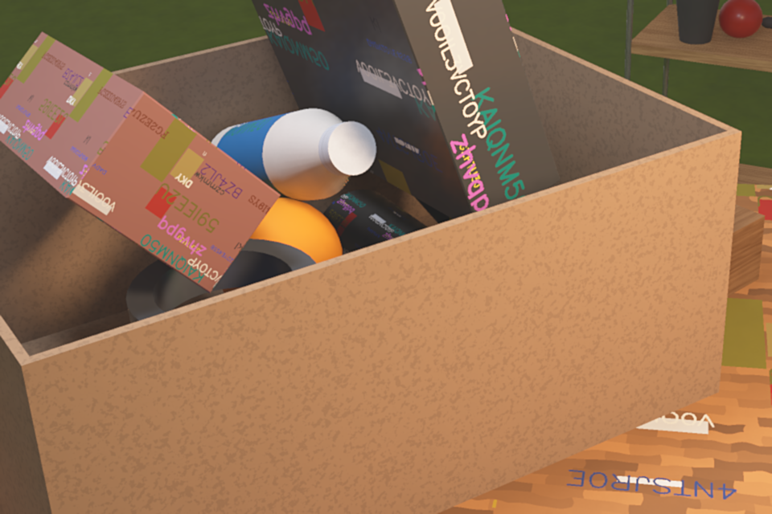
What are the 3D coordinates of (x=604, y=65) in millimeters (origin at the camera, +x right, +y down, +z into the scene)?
(503, -442, 3162)

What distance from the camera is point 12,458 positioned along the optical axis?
0.656 m

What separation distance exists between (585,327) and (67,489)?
289mm

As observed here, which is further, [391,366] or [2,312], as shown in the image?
[2,312]

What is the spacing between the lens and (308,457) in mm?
670

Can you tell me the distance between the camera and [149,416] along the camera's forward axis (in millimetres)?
611

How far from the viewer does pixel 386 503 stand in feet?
2.335

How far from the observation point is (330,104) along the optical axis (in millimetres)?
853

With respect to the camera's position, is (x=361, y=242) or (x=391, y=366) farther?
(x=361, y=242)

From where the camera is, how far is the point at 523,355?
721 mm

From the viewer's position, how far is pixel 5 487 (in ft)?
2.307

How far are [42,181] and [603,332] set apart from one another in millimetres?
365

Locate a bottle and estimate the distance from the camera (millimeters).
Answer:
(301, 152), 787 millimeters

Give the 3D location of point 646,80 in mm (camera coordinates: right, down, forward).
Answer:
(582, -395, 3068)

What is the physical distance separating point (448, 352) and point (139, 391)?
0.166 metres

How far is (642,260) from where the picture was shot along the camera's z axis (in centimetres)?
74.0

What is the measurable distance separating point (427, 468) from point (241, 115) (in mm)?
311

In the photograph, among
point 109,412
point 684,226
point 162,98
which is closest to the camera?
point 109,412
